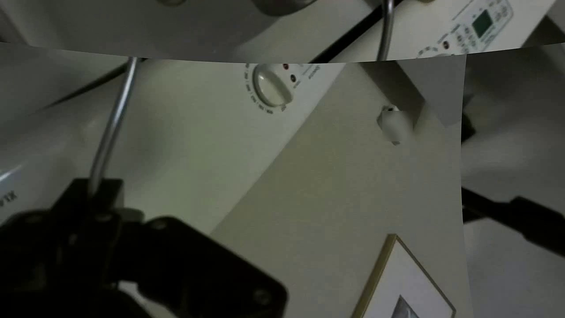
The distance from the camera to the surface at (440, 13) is 373 mm.
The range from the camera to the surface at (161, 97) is 226 mm.
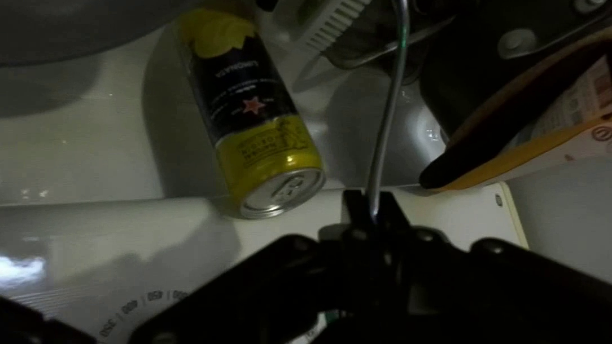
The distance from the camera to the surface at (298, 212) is 282 mm.
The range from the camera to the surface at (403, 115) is 529 mm.
